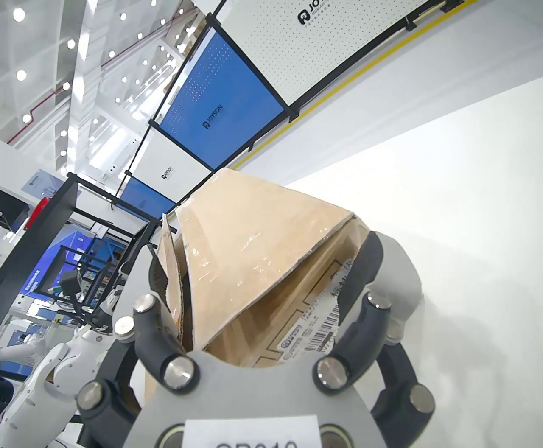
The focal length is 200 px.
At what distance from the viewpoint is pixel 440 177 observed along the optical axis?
243mm

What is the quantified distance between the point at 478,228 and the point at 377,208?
114mm

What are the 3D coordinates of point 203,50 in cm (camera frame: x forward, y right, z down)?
(186.6, -58.0, -169.6)

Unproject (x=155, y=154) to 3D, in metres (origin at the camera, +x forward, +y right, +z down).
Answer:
(2.988, -1.606, -1.045)

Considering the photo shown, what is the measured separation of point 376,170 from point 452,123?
0.115 m

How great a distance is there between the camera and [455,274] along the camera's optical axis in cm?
19.1

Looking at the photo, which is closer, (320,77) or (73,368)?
(73,368)

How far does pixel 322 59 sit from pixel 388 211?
7.245ft

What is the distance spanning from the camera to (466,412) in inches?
5.60

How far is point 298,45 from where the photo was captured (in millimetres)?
1744

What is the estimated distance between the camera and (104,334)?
16.08 inches

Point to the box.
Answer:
(255, 247)

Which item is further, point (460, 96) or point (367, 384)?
point (460, 96)

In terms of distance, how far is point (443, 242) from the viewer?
21.1cm

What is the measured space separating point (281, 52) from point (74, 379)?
2.451 metres

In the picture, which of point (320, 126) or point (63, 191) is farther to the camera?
point (320, 126)

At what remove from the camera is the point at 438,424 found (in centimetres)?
15.1

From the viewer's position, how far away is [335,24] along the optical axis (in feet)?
5.166
